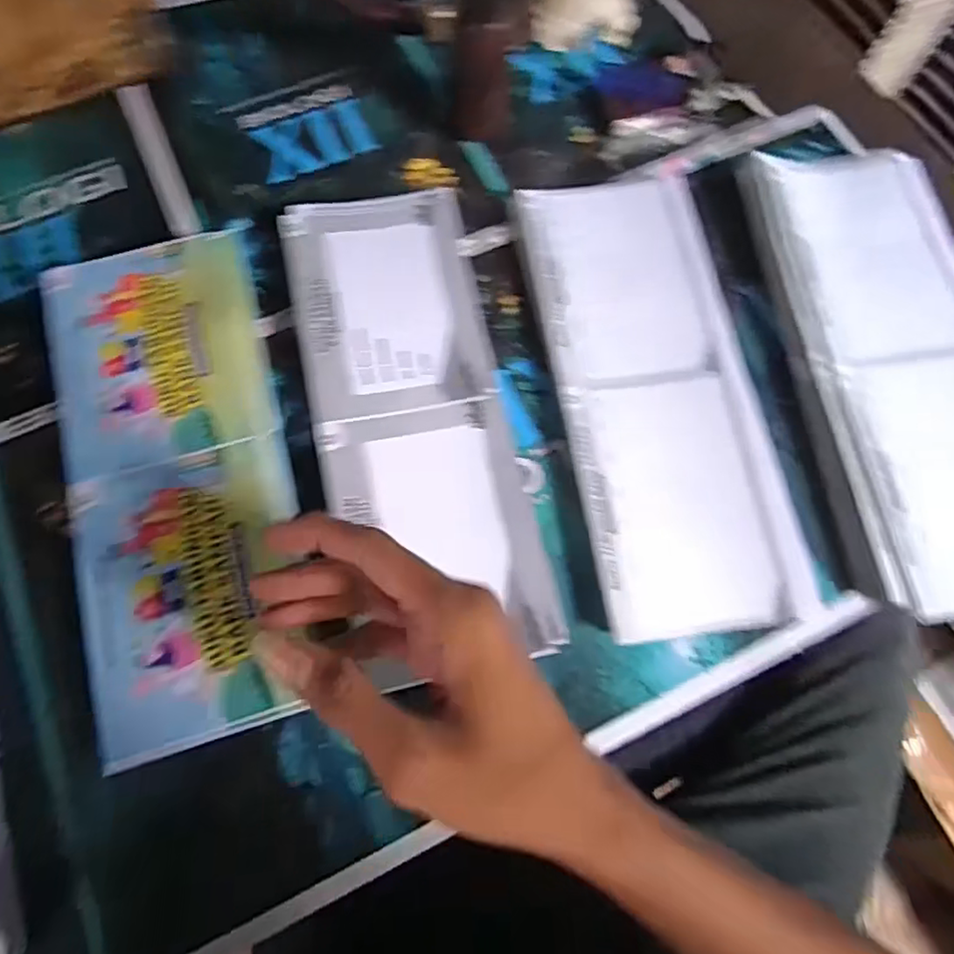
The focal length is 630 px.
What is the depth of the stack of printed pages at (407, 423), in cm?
39.1
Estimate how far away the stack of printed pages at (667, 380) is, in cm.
40.0
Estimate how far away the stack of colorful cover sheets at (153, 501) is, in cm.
38.0
